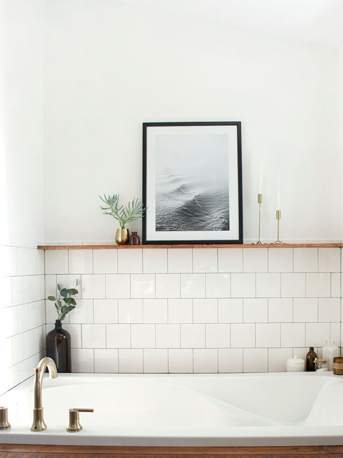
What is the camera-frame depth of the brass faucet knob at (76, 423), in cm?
143.0
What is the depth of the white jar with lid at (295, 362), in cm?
225.4
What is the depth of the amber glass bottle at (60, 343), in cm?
224.6
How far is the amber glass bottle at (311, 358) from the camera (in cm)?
226.8
